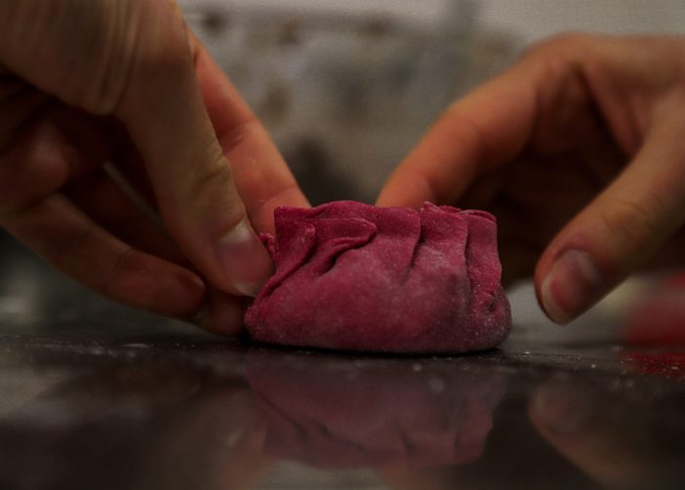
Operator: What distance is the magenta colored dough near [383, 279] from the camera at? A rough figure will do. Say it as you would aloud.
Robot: Twenty-four centimetres
